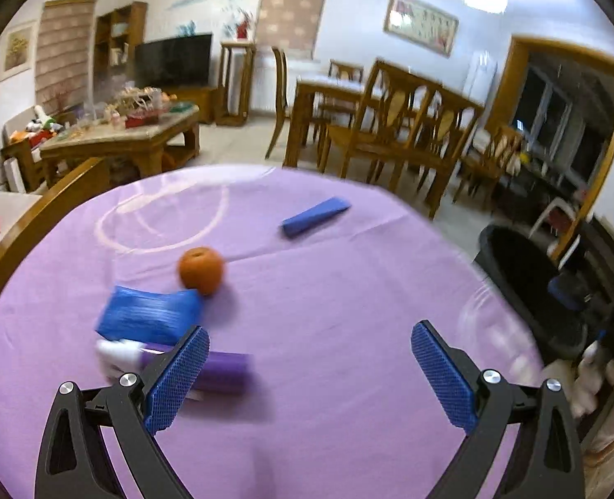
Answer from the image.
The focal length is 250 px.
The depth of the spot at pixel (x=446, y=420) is 0.14m.
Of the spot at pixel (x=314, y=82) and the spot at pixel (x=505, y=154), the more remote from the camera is the spot at pixel (x=505, y=154).
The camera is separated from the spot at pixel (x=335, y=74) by 2.80m.
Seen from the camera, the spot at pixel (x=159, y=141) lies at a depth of 1.39m.
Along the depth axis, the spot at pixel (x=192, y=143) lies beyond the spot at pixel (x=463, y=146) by 0.43m.
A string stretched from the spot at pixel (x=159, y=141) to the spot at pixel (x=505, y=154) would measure 3.37m.
